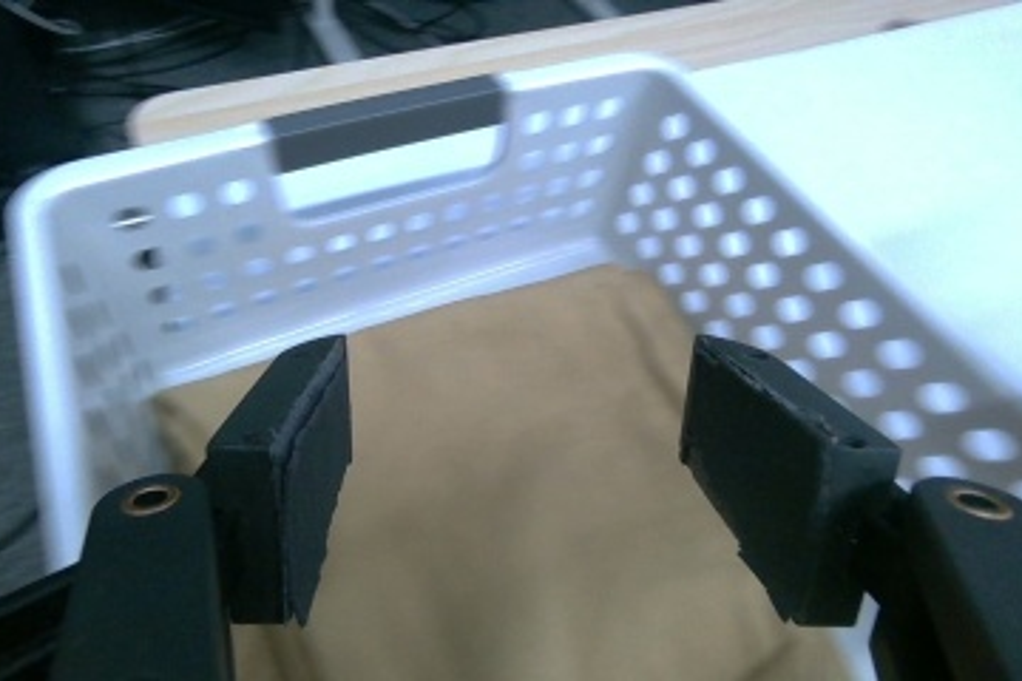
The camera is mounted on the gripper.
Report the depth value at the tan cloth at (535, 560). Report lengths in centimeters. Roughly is fine. Answer: 18
Longest side of the grey handle at (342, 131) — how long? Report lengths in centimeters. Roughly is fine. Answer: 7
What's the straight distance from the grey handle at (342, 131) over to the tan cloth at (535, 560)? Report lengths in centimeters. Roughly is fine. Answer: 14
depth from camera for the grey handle at (342, 131)
Report lengths in centimeters. Roughly is fine. Answer: 18
